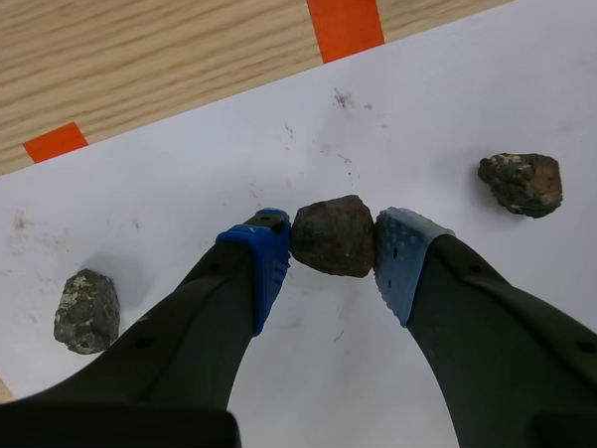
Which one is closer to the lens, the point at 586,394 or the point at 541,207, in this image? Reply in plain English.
It looks like the point at 586,394 is nearer.
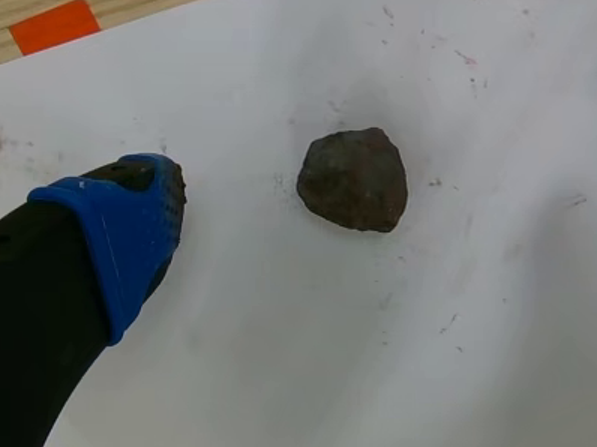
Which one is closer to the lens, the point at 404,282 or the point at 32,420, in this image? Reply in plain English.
It looks like the point at 32,420 is nearer.
